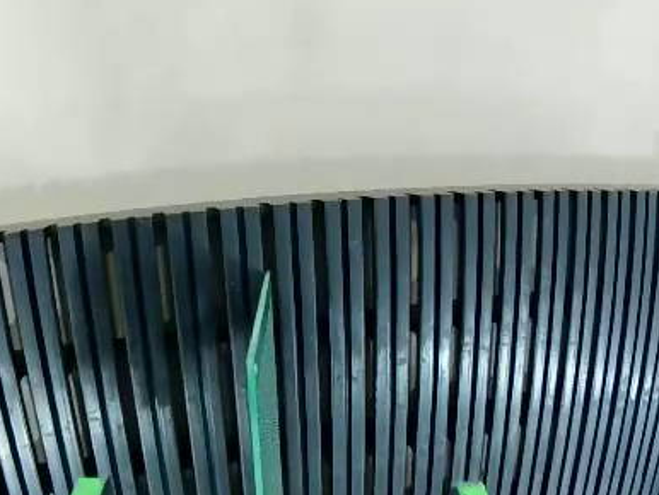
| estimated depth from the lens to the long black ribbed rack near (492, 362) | 8.5 in |
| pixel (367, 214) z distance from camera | 7.6 in |
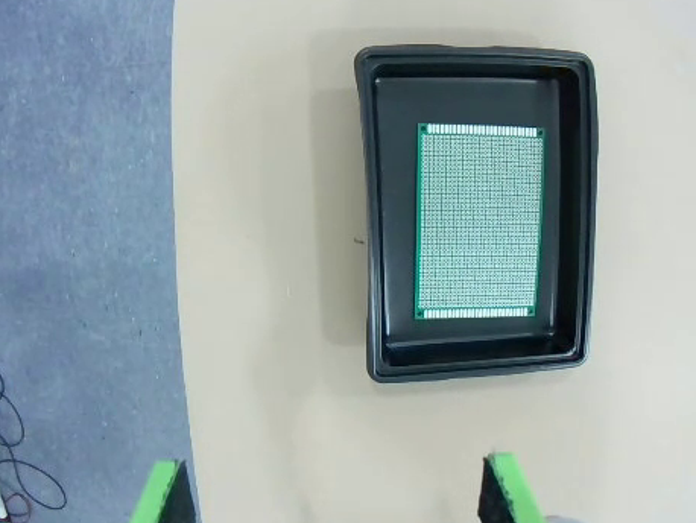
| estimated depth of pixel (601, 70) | 12.4 in |
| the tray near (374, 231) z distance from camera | 11.6 in |
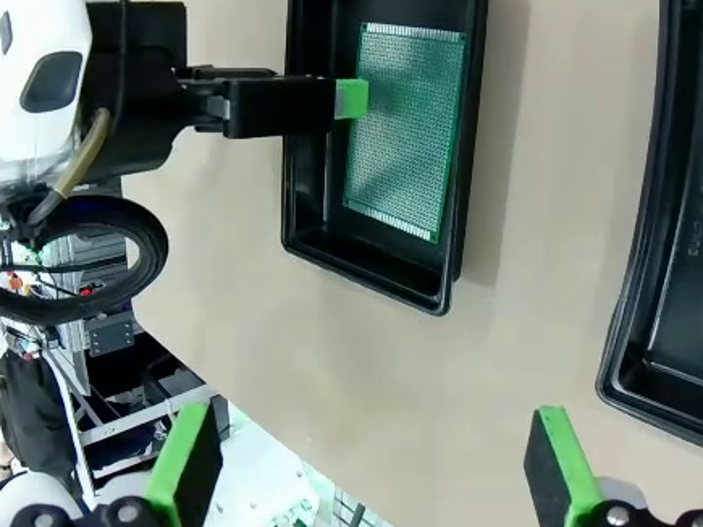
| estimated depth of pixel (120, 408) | 104.5 in |
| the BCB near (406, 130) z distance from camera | 13.0 in |
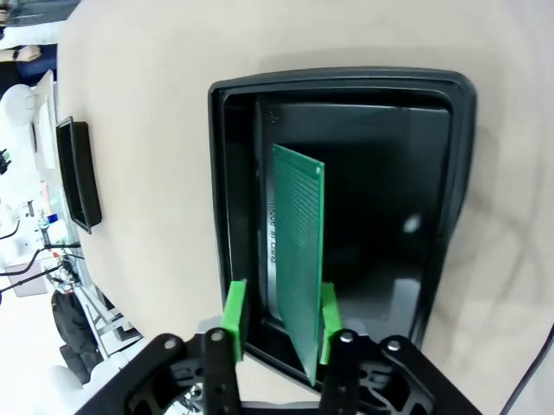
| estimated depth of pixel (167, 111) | 9.9 in |
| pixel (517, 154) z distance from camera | 4.1 in |
